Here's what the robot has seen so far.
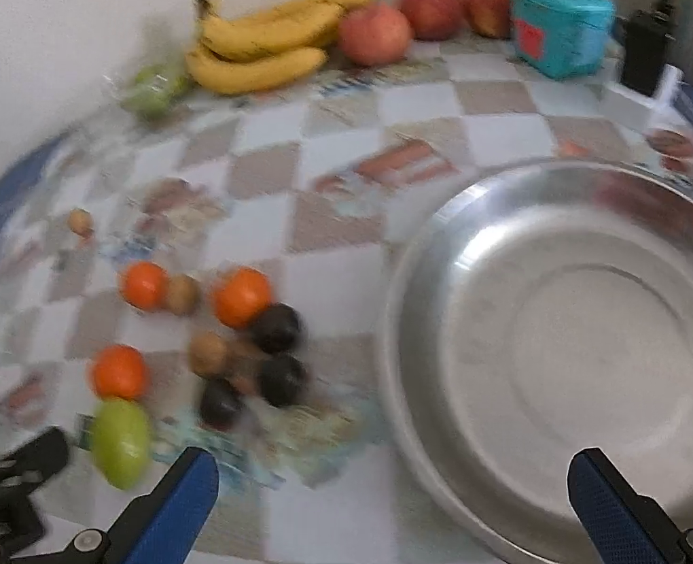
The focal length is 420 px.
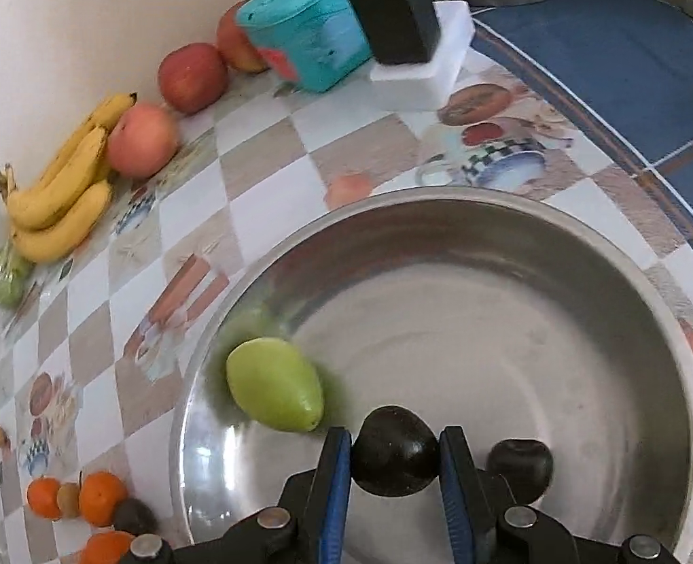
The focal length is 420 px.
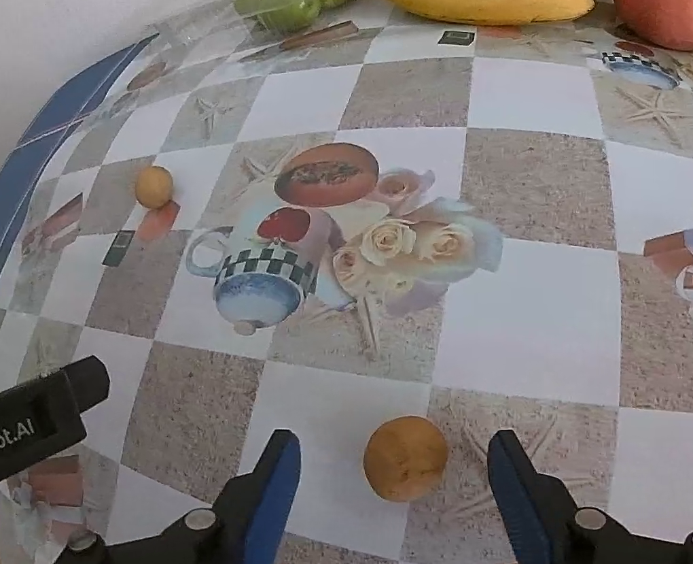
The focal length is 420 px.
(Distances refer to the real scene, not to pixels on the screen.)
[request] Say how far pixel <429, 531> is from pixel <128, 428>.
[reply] Approximately 138 mm
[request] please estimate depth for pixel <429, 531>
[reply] Approximately 112 mm
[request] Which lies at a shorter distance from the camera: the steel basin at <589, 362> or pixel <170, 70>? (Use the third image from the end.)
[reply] The steel basin at <589, 362>
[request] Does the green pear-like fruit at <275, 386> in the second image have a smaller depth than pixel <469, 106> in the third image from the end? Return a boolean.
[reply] True
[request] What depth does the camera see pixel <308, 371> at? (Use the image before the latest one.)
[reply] Approximately 180 mm
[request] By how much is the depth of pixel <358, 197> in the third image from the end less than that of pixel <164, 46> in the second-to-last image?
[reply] 104 mm
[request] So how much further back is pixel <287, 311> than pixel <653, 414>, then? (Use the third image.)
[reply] Approximately 61 mm
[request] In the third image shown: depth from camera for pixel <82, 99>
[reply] Approximately 407 mm
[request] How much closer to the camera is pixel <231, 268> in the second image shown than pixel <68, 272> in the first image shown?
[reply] 76 mm
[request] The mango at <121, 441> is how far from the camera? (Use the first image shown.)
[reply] Approximately 192 mm
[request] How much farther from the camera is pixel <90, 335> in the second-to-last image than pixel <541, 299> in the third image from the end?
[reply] 89 mm
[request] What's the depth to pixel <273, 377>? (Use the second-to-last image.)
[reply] Approximately 173 mm
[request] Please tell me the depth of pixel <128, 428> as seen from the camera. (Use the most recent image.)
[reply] Approximately 165 mm
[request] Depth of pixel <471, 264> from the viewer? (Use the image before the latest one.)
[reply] Approximately 189 mm
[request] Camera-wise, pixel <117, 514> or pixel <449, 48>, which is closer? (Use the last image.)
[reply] Pixel <117, 514>
